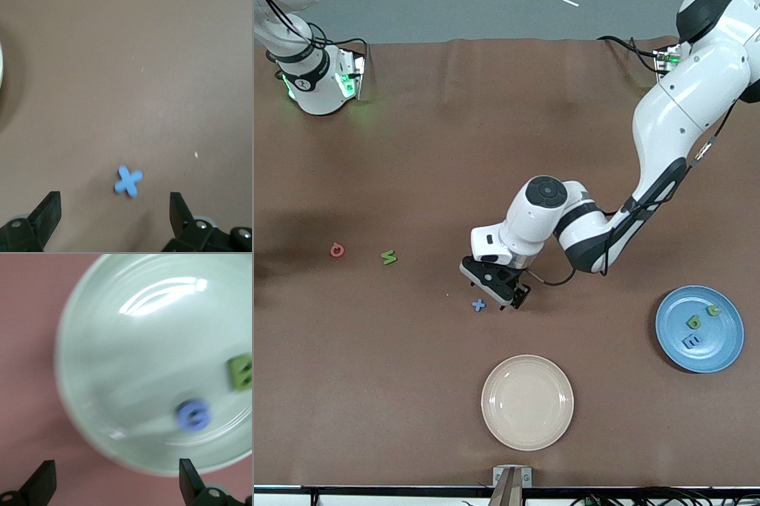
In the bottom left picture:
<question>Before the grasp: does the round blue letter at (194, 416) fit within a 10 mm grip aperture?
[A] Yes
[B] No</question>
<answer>[B]</answer>
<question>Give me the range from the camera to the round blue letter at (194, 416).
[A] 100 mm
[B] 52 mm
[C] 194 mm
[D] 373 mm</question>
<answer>[C]</answer>
